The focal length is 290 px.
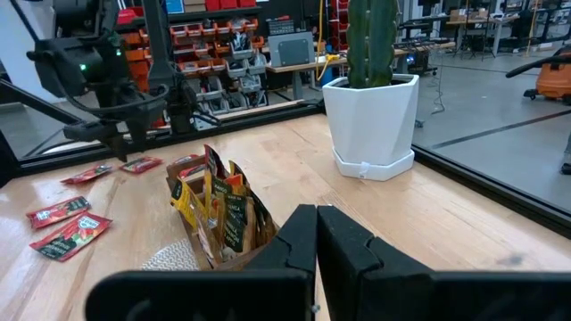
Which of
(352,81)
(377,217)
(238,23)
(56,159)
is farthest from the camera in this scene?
(238,23)

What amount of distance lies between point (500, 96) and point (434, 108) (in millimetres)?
1034

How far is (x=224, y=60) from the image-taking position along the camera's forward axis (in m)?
2.17

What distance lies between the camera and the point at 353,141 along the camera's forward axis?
43.3 centimetres

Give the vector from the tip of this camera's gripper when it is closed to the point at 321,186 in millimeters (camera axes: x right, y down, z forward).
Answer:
(43, 18, 339)

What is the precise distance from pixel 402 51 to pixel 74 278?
2.91 m

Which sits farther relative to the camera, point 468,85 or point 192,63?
point 468,85

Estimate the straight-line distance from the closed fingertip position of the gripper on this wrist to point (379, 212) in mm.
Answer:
289

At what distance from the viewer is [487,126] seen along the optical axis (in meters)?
2.83

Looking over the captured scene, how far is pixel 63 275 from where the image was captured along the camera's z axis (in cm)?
32.6

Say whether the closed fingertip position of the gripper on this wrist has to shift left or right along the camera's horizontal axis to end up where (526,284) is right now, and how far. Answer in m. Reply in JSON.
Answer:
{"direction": "right", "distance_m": 0.019}

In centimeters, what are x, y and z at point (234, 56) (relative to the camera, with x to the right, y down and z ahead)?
(-39.5, -79.7, 215.4)

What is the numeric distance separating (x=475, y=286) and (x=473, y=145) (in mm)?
2914

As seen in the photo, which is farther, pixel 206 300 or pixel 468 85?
pixel 468 85

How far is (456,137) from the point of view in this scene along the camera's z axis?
2.64 metres

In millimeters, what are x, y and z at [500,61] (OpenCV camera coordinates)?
(3598, -1713, 4833)

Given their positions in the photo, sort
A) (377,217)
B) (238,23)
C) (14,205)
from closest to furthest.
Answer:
1. (377,217)
2. (14,205)
3. (238,23)

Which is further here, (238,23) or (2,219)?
(238,23)

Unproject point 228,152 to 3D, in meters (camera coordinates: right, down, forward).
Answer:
(-0.123, -0.022, 0.612)

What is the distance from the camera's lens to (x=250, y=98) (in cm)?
229.2

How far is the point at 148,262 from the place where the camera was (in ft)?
1.08

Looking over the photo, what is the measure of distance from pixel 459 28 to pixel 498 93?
4.500ft

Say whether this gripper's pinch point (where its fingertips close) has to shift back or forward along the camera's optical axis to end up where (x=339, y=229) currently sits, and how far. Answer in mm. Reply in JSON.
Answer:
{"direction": "back", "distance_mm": 29}

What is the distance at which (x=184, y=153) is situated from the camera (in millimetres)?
636

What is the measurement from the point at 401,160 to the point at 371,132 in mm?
73

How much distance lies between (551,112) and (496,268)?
379.0 cm

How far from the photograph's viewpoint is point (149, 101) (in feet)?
1.57
